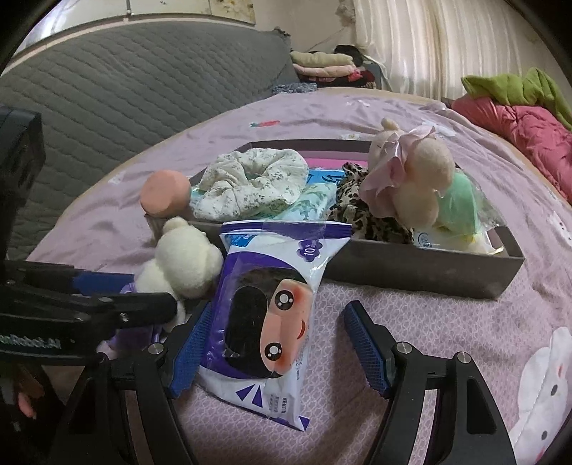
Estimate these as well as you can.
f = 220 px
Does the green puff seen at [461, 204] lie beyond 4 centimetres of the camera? yes
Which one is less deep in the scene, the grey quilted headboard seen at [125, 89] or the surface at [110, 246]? the surface at [110, 246]
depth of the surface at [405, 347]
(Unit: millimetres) approx. 70 millimetres
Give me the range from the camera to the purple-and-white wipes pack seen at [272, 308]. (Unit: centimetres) approx. 9.3 centimetres
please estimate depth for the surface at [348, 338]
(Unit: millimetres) approx. 110 millimetres
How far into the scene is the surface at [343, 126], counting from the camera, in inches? approx. 15.5 inches
